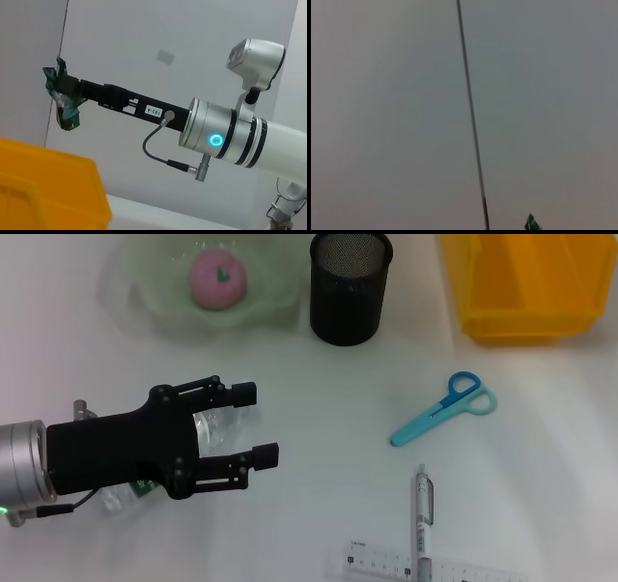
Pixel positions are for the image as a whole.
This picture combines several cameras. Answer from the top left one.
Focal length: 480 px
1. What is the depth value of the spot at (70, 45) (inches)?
35.1 inches
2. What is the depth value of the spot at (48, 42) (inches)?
33.4 inches
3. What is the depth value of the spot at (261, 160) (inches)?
23.4 inches
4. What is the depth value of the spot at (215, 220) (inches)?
33.8 inches
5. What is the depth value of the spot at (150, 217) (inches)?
30.7 inches
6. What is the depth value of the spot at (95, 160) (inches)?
35.2 inches
